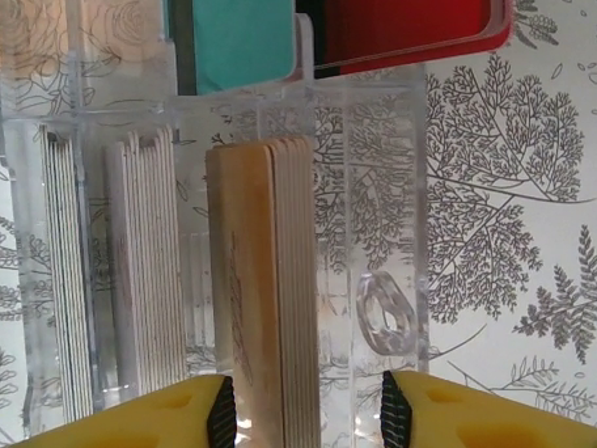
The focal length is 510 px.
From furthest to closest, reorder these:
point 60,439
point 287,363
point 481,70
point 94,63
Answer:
point 481,70, point 94,63, point 287,363, point 60,439

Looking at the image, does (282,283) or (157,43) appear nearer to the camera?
(282,283)

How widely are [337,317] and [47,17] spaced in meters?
0.148

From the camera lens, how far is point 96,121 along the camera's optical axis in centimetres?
17.4

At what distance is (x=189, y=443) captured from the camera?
67 millimetres

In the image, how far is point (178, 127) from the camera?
17.9 cm

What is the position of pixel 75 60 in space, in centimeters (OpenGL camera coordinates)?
(-7.6, 5.5, -17.0)

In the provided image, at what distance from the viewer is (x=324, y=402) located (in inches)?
8.06

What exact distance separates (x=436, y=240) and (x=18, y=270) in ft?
0.507

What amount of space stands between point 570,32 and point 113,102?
0.600 ft

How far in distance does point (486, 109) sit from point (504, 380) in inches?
4.53

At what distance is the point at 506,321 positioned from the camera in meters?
0.217

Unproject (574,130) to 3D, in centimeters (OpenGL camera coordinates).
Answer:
(11.6, 3.9, -21.2)

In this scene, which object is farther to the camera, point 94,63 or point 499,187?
point 499,187

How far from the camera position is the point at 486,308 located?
0.214 m

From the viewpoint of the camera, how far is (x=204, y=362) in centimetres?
19.3

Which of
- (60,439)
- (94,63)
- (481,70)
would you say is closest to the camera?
(60,439)

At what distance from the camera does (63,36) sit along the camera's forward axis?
6.64 inches

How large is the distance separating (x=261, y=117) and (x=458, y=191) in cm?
8.5

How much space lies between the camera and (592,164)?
0.707ft

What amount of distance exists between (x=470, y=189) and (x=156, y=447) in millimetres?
169

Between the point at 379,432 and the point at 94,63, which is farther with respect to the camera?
the point at 379,432

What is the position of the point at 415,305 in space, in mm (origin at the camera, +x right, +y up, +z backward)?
(47, -33, -207)
